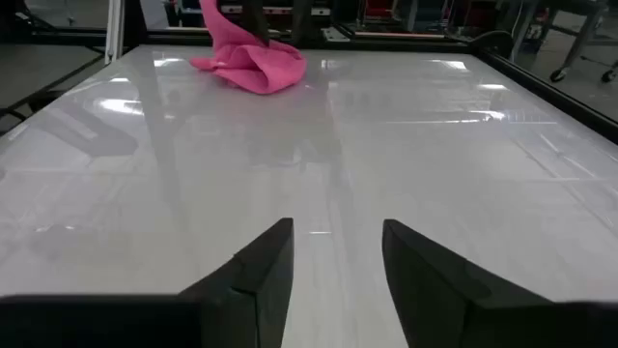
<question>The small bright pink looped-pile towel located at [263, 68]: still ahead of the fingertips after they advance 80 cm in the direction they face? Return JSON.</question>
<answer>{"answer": false}</answer>
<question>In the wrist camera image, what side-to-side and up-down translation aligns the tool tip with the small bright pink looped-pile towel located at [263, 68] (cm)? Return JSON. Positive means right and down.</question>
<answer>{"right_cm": -8.2, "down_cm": -4.2}</answer>
